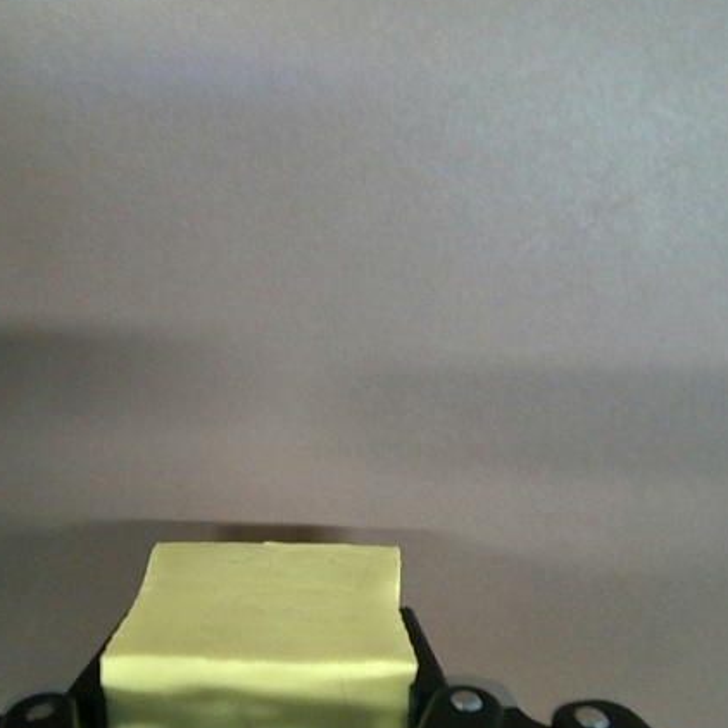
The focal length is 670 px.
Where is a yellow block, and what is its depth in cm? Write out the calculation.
Location: (259, 668)
Endpoints: (102, 672), (414, 672)
Size in the image = 414 - 102 = 312 px
Physical size: about 5.7 cm
Distance = focal length * physical size / size in the image = 670 * 5.7 / 312 = 12.2 cm
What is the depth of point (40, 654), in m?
0.22
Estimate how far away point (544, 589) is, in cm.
21.1
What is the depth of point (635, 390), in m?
0.20
